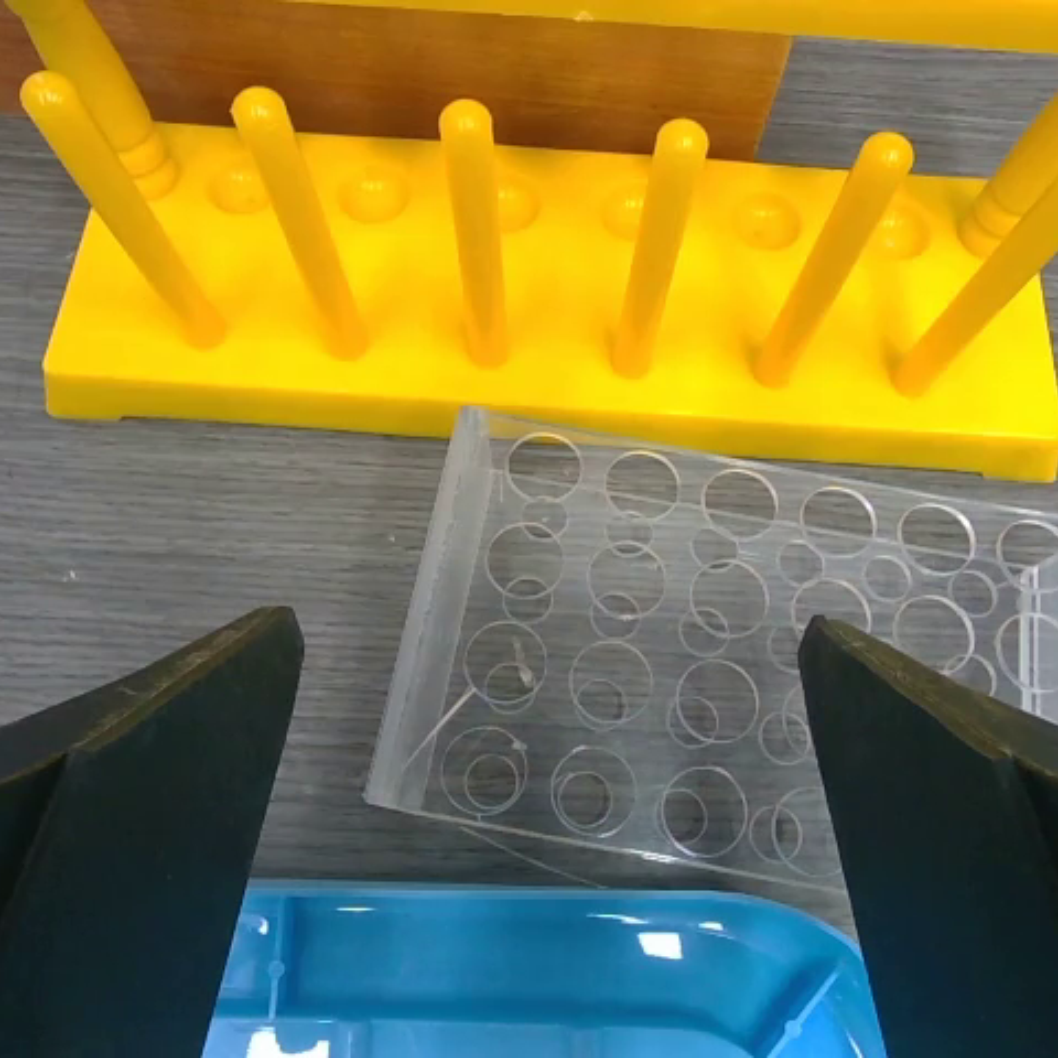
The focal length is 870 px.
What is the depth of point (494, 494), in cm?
19.5
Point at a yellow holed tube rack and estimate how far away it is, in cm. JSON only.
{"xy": [532, 358], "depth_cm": 19.4}
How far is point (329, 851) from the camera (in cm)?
17.0
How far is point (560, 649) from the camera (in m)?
0.184
